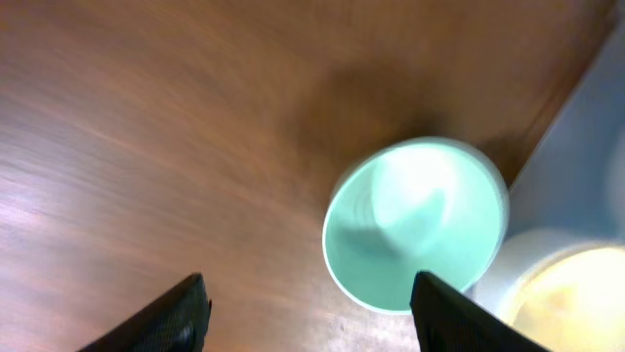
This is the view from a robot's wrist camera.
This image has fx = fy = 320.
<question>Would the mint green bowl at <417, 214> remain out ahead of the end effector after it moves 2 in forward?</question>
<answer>yes</answer>
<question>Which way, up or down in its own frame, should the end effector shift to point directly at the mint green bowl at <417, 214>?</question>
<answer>down</answer>
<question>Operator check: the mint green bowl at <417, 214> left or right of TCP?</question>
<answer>right</answer>
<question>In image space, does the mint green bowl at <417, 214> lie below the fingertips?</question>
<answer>no</answer>
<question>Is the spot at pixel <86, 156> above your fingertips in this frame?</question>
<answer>yes</answer>
